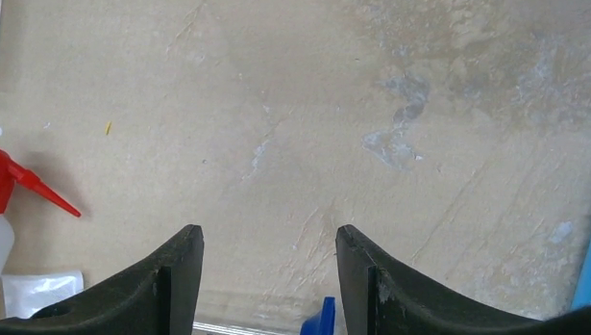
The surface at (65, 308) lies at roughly 0.073 metres from the camera.
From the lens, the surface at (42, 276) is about 0.267 metres away.
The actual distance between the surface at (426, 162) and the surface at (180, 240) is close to 0.179 metres.
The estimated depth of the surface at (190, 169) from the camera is 0.270 metres.
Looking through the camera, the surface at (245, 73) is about 0.271 metres away.
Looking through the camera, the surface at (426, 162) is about 0.259 metres away.
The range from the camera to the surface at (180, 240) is 0.124 metres.
